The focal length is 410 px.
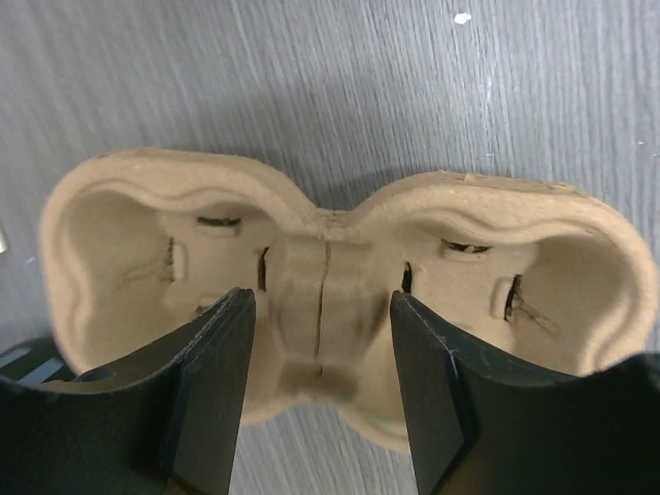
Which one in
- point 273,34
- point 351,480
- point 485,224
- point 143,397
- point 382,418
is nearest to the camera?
point 143,397

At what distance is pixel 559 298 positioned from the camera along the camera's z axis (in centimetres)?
15.4

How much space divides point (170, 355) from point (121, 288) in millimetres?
97

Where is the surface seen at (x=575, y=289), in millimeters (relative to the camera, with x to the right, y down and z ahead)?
(90, 15, 147)

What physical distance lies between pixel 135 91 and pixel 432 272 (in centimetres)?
16.1

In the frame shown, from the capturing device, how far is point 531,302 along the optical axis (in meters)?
0.17

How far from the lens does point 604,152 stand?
0.566 feet

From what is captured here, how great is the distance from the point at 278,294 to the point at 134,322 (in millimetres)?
74

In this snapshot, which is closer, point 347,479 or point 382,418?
point 382,418

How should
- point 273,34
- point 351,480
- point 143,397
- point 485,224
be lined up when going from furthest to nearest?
point 351,480 > point 273,34 > point 485,224 > point 143,397

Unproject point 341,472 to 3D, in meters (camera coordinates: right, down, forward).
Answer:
(0.007, 0.136, 0.246)

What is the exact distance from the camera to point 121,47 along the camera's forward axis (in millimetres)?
185

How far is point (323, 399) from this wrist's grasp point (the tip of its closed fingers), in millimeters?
40

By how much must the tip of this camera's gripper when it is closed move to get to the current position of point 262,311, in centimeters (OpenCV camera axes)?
(-2.6, 0.9, 2.7)

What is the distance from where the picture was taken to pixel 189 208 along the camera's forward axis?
139mm

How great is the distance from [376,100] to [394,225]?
72 mm

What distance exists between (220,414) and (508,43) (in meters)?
0.17

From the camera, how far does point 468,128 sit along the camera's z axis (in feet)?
0.58

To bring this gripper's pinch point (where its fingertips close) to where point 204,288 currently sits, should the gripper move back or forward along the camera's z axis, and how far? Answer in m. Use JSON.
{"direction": "forward", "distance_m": 0.039}

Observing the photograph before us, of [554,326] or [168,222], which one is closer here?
[554,326]

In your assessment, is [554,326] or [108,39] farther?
[108,39]

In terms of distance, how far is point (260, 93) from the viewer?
18.3cm

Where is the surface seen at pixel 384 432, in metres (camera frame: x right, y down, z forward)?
(0.020, 0.069, 0.152)

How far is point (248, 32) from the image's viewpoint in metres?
0.18

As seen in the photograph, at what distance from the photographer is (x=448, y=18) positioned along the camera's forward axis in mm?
165

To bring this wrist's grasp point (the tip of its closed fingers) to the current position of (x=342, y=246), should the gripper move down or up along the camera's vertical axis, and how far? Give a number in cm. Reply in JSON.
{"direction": "up", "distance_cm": 1.9}
